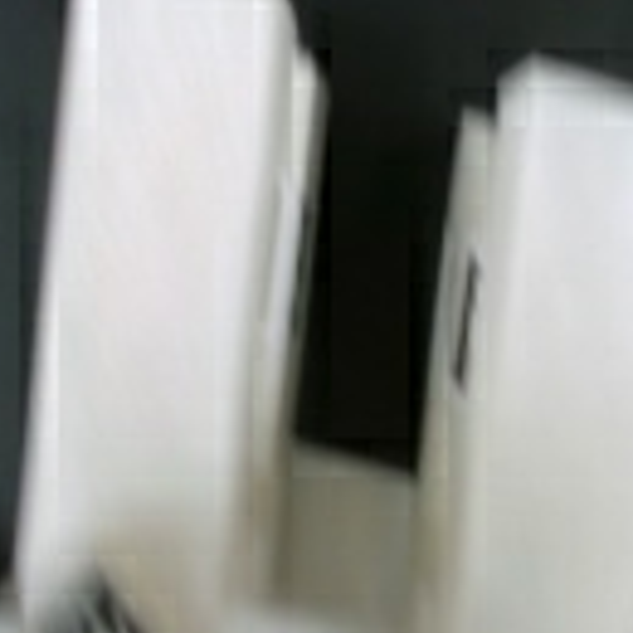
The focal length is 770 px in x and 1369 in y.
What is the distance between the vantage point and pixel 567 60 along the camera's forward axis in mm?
215

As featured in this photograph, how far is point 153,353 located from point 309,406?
0.093 metres

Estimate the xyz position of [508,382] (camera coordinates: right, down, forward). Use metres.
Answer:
(0.032, 0.006, 0.126)

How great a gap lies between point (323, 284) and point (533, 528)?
0.347 feet

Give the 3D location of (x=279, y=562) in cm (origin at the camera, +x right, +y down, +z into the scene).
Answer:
(-1.0, 3.9, 21.8)

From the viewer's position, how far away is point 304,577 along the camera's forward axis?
0.717 feet

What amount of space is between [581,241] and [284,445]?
109 millimetres

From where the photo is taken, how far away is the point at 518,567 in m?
0.127

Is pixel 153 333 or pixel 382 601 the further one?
pixel 382 601

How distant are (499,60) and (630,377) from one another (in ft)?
0.342

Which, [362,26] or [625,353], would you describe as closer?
[625,353]

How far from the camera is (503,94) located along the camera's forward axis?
21.7cm

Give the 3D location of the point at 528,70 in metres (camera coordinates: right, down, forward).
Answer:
(0.060, -0.040, 0.216)

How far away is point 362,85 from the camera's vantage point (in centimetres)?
22.0

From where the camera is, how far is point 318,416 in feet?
0.735

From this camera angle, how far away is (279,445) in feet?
0.689

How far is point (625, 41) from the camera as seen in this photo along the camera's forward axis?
21.4 cm

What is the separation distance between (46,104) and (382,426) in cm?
10.5

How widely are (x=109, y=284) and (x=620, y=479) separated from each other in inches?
3.48

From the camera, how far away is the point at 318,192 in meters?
0.222

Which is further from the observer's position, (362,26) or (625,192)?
(362,26)
